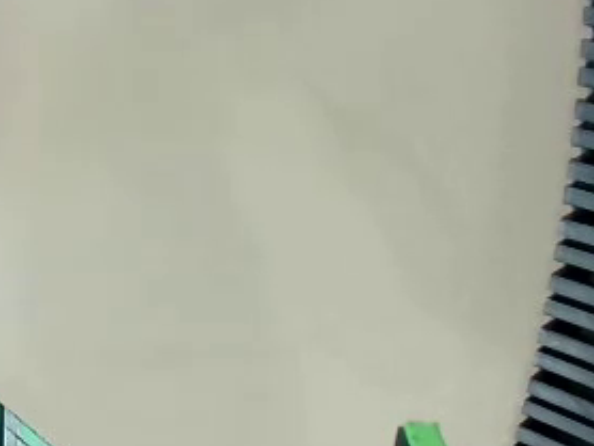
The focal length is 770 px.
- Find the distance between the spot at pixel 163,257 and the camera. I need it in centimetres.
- 36.6 centimetres
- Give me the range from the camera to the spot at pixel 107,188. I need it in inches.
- 15.4 inches
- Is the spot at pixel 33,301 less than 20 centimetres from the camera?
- no
